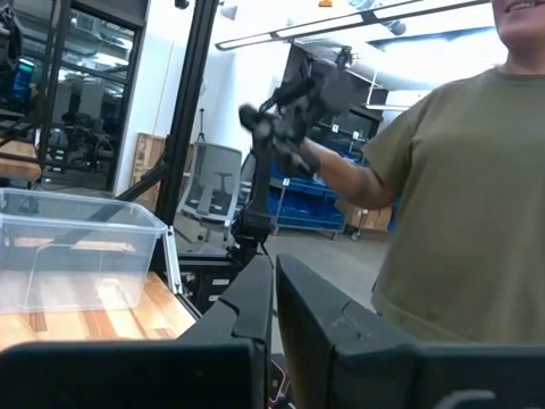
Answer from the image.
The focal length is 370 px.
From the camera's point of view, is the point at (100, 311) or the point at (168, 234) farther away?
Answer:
The point at (168, 234)
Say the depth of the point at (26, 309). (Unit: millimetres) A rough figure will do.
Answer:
About 511 millimetres
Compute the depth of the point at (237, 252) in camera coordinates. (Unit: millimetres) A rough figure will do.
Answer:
About 946 millimetres
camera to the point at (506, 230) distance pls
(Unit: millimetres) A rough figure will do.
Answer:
About 550 millimetres
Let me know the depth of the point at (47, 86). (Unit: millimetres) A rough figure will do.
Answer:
About 1933 millimetres
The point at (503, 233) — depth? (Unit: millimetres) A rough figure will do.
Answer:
About 552 millimetres
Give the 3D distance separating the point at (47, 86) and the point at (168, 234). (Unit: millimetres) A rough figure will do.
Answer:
About 1712 millimetres
